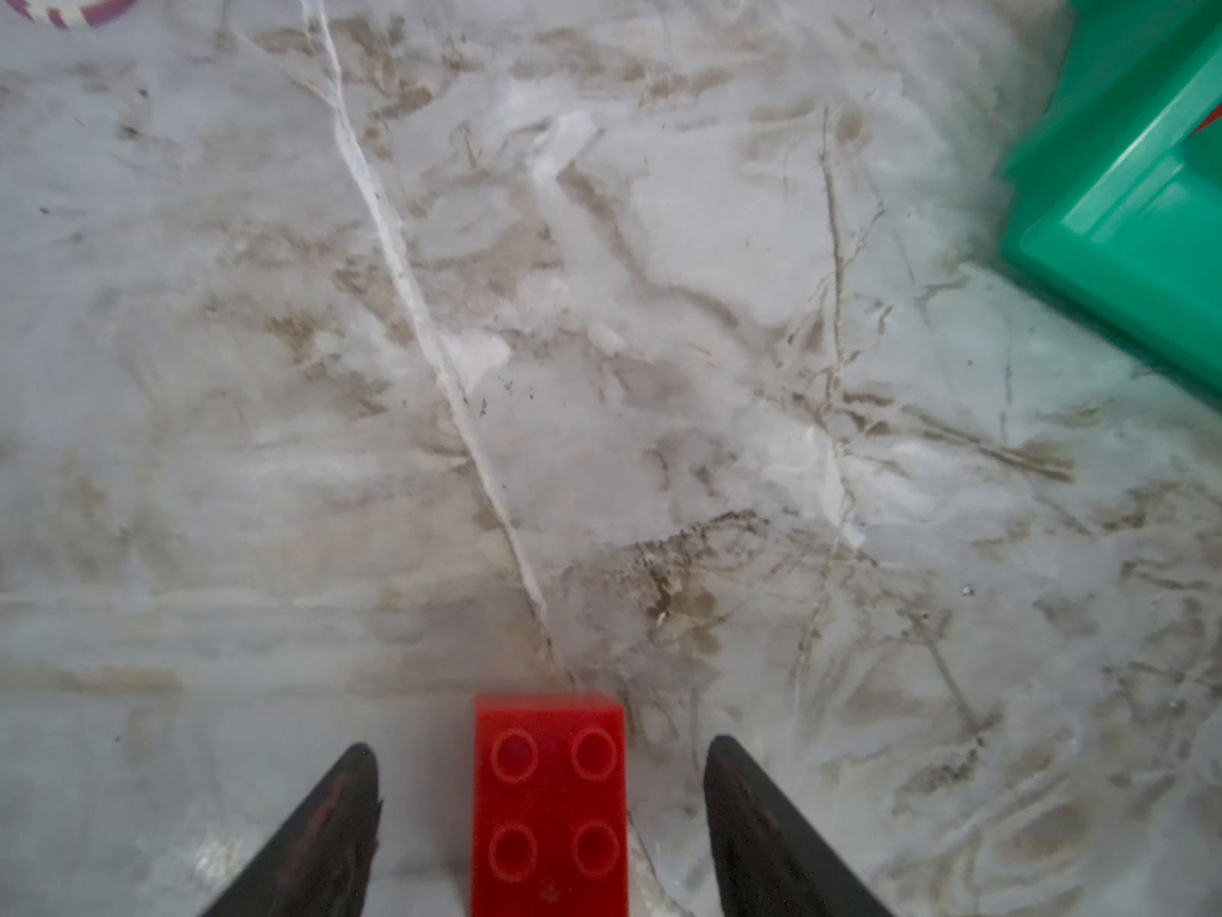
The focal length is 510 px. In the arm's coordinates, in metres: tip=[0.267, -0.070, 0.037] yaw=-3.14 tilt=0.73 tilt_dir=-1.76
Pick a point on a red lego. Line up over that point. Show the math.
Red lego: pixel (551, 740)
Where the gripper would land: (533, 754)
Offset right in the picture ≈ 0.004 m
Offset up in the picture ≈ 0.002 m
Picture right, in the arm's axes = (cos(yaw), sin(yaw)) = (cos(-3.14), sin(-3.14)) = (-1.000, -0.002)
Picture up, in the arm's axes = (-sin(yaw), cos(yaw)) = (0.002, -1.000)
Move = offset right · picture right + offset up · picture up = 0.004 · (-1.000, -0.002) + 0.002 · (0.002, -1.000) = (-0.004, -0.002) m
Target = tip + move = (0.267, -0.070) + (-0.004, -0.002) = (0.263, -0.072) m
Distance to move = √((-0.004)² + (-0.002)²) = 0.004 m
Lined up before moving (within 0.02 m)? 0.004 < 0.02, so yes
